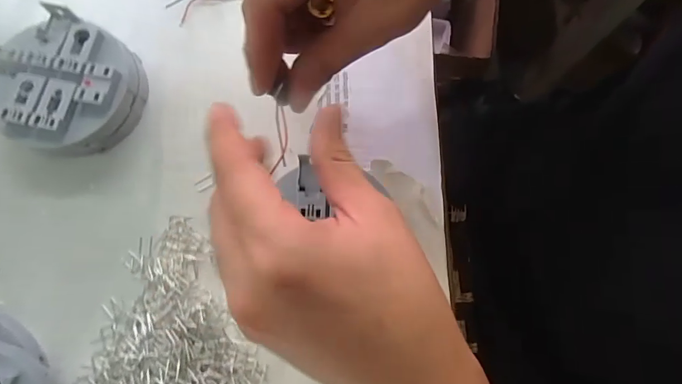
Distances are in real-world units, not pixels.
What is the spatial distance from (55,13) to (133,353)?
0.258m

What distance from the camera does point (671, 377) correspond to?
28.9 centimetres

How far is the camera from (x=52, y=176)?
313mm

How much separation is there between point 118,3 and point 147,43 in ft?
0.147

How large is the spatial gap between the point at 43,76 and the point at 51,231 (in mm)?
114

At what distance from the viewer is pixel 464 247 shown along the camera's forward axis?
0.395 meters

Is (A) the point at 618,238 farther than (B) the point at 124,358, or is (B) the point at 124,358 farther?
(A) the point at 618,238

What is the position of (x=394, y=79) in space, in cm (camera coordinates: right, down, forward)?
(4.4, -9.2, 32.6)

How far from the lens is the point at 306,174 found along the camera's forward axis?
0.300 metres

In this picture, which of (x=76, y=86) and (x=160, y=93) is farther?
(x=160, y=93)

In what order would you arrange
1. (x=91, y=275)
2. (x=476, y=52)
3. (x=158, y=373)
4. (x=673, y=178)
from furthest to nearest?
(x=476, y=52) → (x=673, y=178) → (x=91, y=275) → (x=158, y=373)

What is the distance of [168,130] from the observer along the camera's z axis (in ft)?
1.074

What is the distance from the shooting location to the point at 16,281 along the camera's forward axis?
29.7cm

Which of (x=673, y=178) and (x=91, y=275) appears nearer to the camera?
(x=91, y=275)

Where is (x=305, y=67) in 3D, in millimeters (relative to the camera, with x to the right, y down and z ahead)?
(-19, -66, 213)

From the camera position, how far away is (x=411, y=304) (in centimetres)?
15.3

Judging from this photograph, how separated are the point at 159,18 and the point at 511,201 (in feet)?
1.190

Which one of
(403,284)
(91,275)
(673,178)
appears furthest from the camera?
(673,178)

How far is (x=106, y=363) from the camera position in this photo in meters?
0.279

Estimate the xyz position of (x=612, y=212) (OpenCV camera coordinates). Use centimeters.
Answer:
(24.1, 1.8, 35.4)

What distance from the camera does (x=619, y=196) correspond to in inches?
13.85

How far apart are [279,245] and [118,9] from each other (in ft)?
1.025

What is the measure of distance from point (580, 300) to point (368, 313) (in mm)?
280
